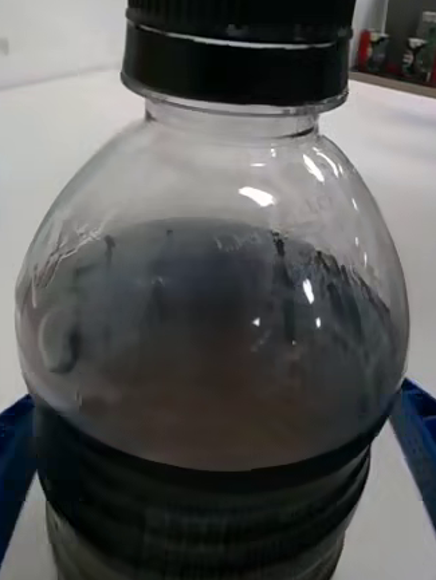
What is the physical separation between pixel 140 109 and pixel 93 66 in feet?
0.555

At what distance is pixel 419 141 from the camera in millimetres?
594

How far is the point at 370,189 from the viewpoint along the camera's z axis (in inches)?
18.09

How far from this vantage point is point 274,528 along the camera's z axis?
87 mm

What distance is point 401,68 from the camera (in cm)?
154.2

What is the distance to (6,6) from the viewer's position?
566mm

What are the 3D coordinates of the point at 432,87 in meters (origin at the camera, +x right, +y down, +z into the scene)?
(0.647, -0.611, 1.528)

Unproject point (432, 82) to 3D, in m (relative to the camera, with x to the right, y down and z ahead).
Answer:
(0.652, -0.631, 1.537)

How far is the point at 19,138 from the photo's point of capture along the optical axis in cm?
48.6

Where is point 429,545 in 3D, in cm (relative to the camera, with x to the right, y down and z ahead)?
(7.5, 9.0, 19.1)

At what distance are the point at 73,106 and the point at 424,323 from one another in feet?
1.491

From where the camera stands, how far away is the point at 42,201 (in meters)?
0.389

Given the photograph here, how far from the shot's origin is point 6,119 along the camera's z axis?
20.68 inches

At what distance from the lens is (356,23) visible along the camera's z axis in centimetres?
138.8
